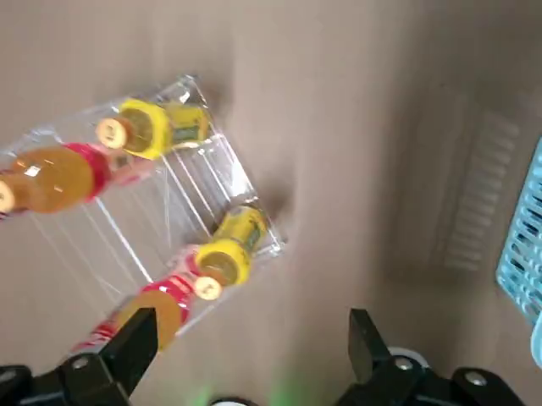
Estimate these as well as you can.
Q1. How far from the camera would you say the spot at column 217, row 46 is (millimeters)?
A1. 484 mm.

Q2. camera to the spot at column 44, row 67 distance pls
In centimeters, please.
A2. 53.2 cm.

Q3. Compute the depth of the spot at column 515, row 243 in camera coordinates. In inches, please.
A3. 18.6 in.

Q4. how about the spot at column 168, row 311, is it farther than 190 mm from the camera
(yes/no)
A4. Yes.

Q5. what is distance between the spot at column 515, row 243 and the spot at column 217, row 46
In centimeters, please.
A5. 52.3 cm.

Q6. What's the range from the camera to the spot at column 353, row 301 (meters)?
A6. 0.576 m.

